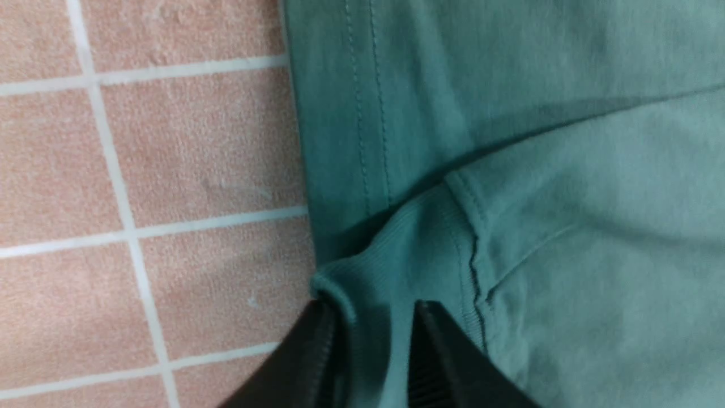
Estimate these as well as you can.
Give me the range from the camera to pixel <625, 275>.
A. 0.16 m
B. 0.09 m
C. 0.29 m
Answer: A.
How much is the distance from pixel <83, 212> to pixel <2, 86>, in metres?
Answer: 0.03 m
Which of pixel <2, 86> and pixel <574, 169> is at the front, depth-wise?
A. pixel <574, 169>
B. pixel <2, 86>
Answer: B.
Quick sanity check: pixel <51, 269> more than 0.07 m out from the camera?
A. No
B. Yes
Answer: B.
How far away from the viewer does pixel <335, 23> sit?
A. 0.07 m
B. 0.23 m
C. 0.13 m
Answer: C.
